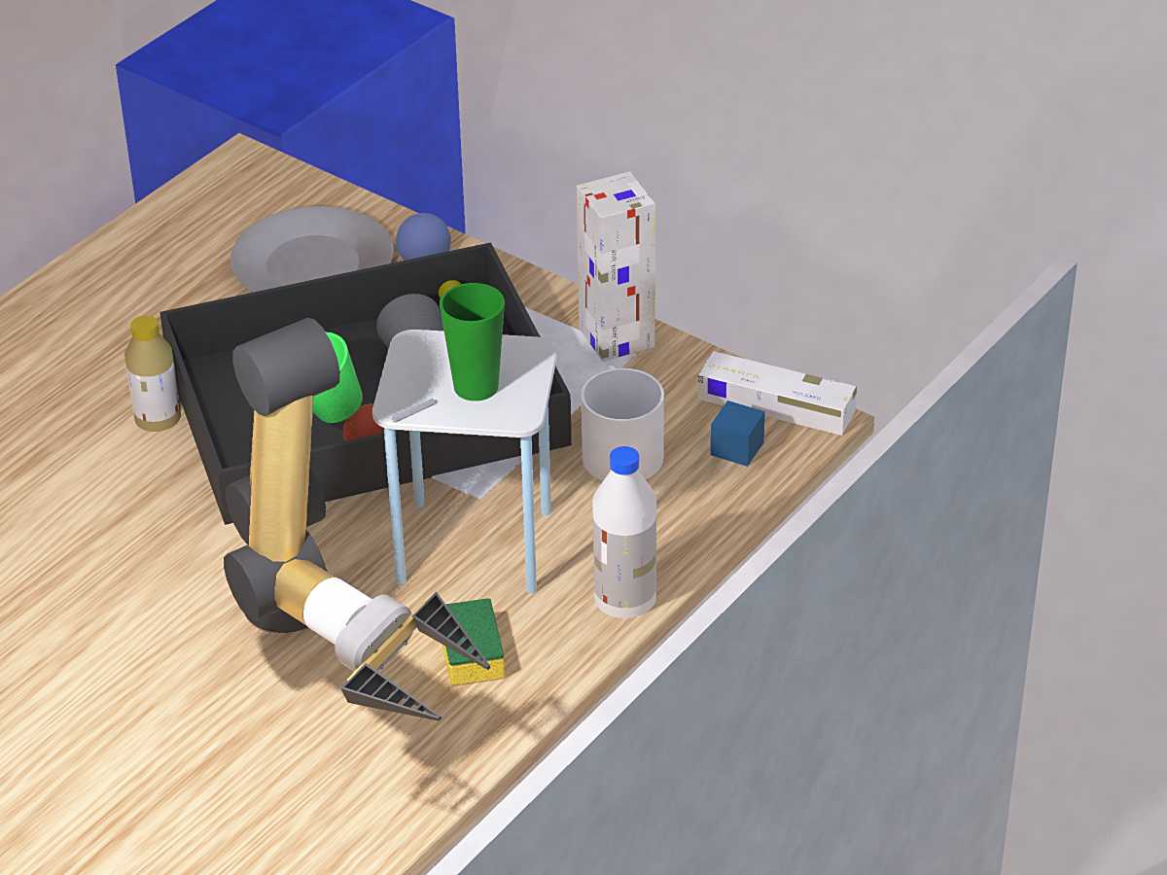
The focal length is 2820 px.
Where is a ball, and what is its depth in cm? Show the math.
Pixel: (422, 236)
Edge pixels: (396, 240), (447, 229)
Size in pixels = sqrt((447 - 396)^2 + (240 - 229)^2) = 52 px
True size: about 6.3 cm
Depth = focal length * true size / size in pixels = 2820 * 6.3 / 52 = 341.7 cm
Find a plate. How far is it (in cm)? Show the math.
Pixel: (307, 247)
Edge pixels: (230, 259), (382, 227)
Size in pixels = sqrt((382 - 230)^2 + (259 - 227)^2) = 155 px
True size: about 19.0 cm
Depth = focal length * true size / size in pixels = 2820 * 19.0 / 155 = 345.7 cm
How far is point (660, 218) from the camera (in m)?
4.884
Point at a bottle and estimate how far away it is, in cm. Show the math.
Pixel: (624, 539)
Edge pixels: (593, 532), (655, 532)
Size in pixels = 655 - 593 = 62 px
True size: about 6.4 cm
Depth = focal length * true size / size in pixels = 2820 * 6.4 / 62 = 291.1 cm
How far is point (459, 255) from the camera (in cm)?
333.1
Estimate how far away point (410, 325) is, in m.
3.227
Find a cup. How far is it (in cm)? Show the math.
Pixel: (474, 338)
Edge pixels: (472, 283), (472, 400)
Size in pixels = 400 - 283 = 117 px
True size: about 11.9 cm
Depth = focal length * true size / size in pixels = 2820 * 11.9 / 117 = 286.8 cm
